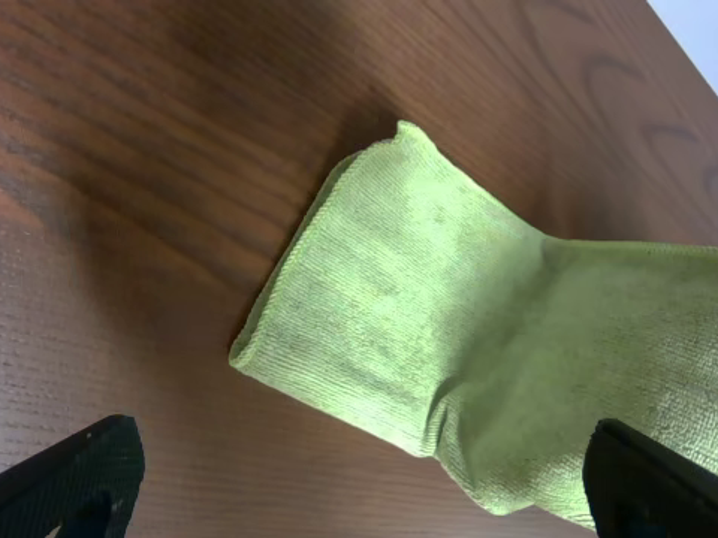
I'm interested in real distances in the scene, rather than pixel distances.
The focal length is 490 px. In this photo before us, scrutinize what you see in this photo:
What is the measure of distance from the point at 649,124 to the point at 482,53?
0.735 feet

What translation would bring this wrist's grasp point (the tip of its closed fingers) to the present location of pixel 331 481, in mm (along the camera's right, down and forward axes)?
(-14, 81, 166)

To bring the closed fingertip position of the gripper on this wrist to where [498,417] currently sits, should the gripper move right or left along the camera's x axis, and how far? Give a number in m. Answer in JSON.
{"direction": "right", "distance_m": 0.074}

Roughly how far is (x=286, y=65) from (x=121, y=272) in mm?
124

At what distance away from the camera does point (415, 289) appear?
0.274m

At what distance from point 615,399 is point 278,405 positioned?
0.155 meters

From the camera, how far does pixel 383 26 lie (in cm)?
26.7

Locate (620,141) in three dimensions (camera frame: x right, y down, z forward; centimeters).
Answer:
(22.1, -10.8, 40.9)

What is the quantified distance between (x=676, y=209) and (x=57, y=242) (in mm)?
518

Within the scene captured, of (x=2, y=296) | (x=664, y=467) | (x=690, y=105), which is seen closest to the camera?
(x=664, y=467)

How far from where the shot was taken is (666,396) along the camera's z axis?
0.195 meters

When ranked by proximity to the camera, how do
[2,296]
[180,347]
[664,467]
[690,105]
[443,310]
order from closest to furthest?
[664,467]
[2,296]
[180,347]
[443,310]
[690,105]

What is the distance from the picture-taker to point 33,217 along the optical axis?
18.1cm

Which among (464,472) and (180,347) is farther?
(464,472)

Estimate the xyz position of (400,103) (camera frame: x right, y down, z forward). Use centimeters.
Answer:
(2.3, -9.4, 27.6)

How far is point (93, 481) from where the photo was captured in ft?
0.263

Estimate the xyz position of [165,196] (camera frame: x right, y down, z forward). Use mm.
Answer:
(-83, -31, 207)

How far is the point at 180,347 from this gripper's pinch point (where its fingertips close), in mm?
142

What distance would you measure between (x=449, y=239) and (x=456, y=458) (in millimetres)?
122

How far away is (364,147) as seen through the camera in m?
0.263

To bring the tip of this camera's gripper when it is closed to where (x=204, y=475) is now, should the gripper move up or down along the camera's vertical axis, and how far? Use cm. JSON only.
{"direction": "down", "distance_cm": 6.2}

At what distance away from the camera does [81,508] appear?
0.079 metres

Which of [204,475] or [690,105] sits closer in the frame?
[204,475]

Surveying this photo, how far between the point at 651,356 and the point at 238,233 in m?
0.191

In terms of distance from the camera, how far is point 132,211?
0.200 meters

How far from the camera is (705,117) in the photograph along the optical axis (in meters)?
0.501

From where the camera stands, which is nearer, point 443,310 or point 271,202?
point 271,202
